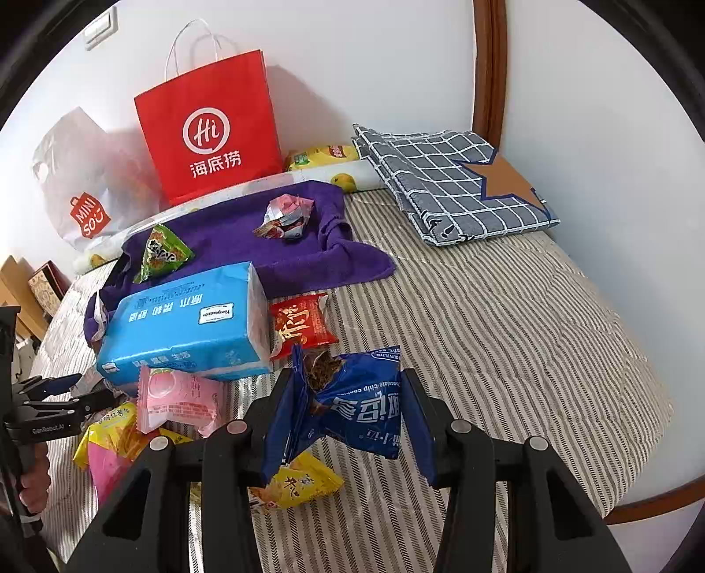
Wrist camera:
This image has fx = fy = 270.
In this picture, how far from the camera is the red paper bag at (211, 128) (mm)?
329 millimeters.
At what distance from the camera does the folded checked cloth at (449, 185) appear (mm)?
360 millimeters.
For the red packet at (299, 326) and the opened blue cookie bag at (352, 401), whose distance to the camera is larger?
The red packet.
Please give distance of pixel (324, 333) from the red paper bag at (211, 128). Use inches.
15.3 inches.
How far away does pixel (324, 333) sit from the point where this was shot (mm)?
211 millimeters.
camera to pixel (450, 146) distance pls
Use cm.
43.1 centimeters.
